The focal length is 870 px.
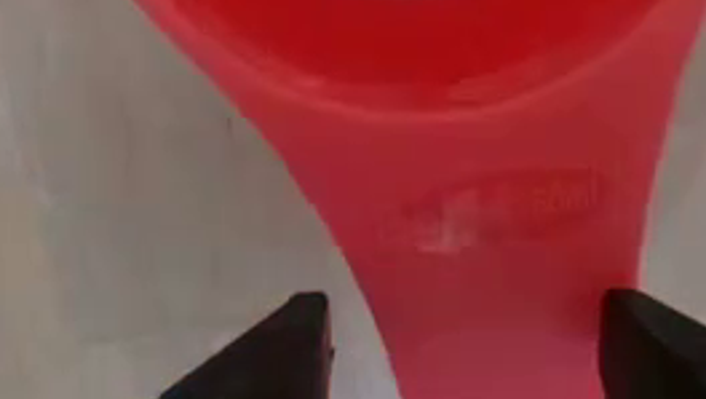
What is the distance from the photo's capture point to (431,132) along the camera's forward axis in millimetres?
97

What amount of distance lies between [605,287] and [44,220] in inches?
3.55

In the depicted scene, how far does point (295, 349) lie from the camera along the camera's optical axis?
0.09 metres

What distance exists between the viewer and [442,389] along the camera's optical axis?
0.12 meters

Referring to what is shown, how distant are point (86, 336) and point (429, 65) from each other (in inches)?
3.17

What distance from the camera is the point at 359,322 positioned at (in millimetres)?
148

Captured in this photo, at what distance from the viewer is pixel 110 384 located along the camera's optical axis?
0.493ft

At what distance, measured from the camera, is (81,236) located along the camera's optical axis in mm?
145

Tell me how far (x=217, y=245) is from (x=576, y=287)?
0.06m

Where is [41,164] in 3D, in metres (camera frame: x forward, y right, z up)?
(0.142, -0.051, 0.006)

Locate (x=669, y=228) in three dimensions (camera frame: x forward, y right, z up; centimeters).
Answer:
(14.3, 5.3, -0.5)

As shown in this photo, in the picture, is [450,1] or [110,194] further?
[110,194]

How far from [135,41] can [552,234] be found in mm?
74

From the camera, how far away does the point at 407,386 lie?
11.8 cm

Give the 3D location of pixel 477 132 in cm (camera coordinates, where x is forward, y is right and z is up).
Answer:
(9.7, 1.4, 0.8)

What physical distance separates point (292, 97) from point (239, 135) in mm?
46

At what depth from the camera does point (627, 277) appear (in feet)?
0.36

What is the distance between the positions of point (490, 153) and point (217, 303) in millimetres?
66

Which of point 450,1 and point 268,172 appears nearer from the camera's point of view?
point 450,1

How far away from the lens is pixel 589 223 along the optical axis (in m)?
0.10
